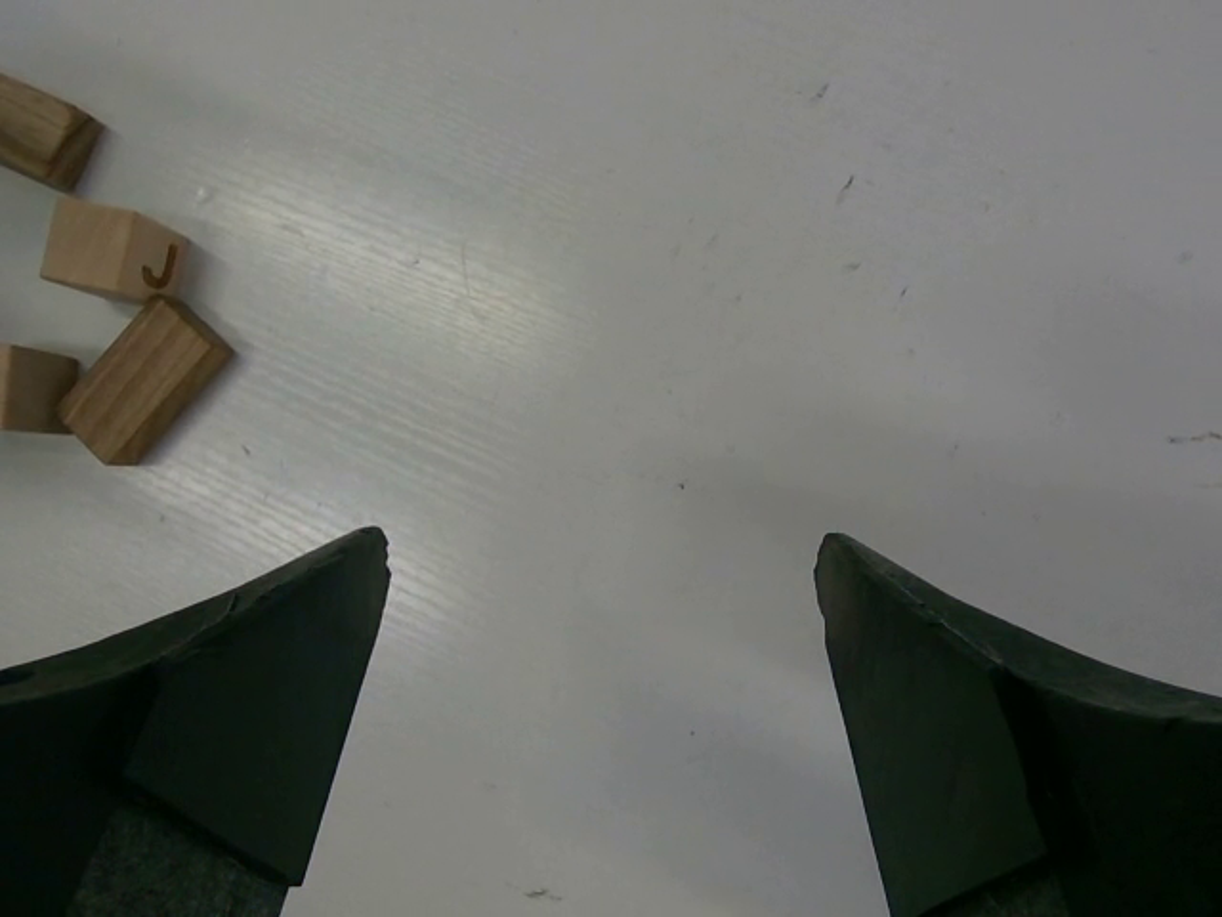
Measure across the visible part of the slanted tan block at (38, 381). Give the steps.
Real span ~ 2.8 cm
Edges: (35, 430), (40, 351)
Apparent span = sqrt((40 - 35)**2 + (430 - 351)**2) = 79 px
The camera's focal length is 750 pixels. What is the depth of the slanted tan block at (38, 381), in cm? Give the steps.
Depth = focal length * real span / apparent span = 750 * 2.8 / 79 = 26.6 cm
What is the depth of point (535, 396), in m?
0.275
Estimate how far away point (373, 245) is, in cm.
28.0
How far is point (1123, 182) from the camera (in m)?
0.263
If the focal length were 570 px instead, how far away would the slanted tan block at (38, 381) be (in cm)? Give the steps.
Depth = focal length * real span / apparent span = 570 * 2.8 / 79 = 20.2 cm
